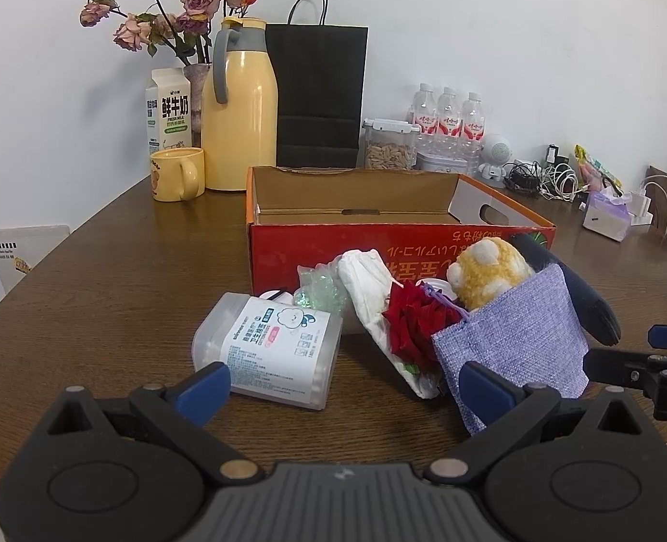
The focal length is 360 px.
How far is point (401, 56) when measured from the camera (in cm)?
72.8

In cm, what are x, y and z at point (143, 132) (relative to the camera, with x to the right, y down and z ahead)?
(-47.7, -34.6, 76.1)

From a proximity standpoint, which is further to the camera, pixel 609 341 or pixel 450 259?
pixel 450 259

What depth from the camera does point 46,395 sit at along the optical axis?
18.6cm

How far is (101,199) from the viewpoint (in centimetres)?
82.6

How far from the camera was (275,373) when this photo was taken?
0.19m

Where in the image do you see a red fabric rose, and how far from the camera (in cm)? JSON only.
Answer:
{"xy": [418, 323], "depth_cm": 20.6}

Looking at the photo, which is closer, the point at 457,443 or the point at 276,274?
the point at 457,443

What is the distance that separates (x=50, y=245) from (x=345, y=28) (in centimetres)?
102.3

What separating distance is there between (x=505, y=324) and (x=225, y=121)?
52.9 cm

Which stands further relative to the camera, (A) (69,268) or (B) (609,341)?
(A) (69,268)

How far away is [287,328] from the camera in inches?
8.44

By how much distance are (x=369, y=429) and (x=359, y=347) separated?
0.249 feet

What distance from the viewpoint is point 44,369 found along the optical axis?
206 mm

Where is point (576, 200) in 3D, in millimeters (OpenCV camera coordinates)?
(664, -198, 809)

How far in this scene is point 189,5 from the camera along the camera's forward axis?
0.47 metres

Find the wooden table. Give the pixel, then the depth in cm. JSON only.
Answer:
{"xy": [107, 291], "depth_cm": 30.8}

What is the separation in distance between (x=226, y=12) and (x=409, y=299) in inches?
25.34

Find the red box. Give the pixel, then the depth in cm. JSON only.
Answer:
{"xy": [395, 247], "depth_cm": 30.9}

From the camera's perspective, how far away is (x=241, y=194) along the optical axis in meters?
0.59
